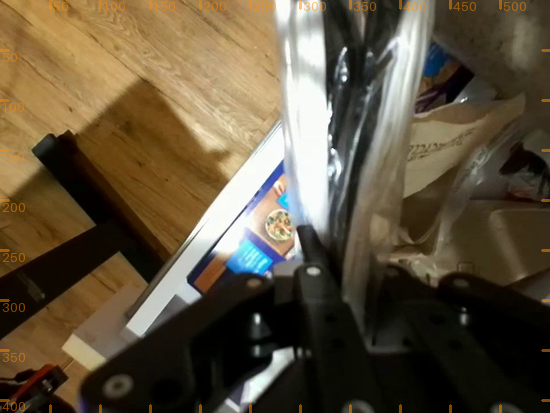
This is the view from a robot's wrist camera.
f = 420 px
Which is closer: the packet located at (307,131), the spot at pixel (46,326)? Between the packet located at (307,131) and the spot at pixel (46,326), the one more in the foreground is the packet located at (307,131).
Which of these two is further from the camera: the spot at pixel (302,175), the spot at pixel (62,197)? Measured from the camera, the farther of the spot at pixel (302,175) and the spot at pixel (62,197) is the spot at pixel (62,197).
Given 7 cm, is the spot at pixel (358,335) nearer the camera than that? No
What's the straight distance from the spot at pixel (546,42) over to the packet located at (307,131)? Straight-line distance, the spot at pixel (546,42) to the packet located at (307,131): 14.5 cm.
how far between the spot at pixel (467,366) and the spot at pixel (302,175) Taking depth into account, the spot at pixel (467,366) and the spot at pixel (302,175) are 9.3 cm apart.
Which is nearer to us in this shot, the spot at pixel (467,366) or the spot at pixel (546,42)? Of the spot at pixel (467,366) and the spot at pixel (546,42), the one in front from the camera's view is the spot at pixel (467,366).
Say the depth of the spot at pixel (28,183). The spot at pixel (28,183) has a depth from the camera of 117.1 cm.
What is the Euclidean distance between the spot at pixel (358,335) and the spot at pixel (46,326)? The vector from the spot at pixel (358,335) to the spot at pixel (46,326) has a length of 140.9 cm.
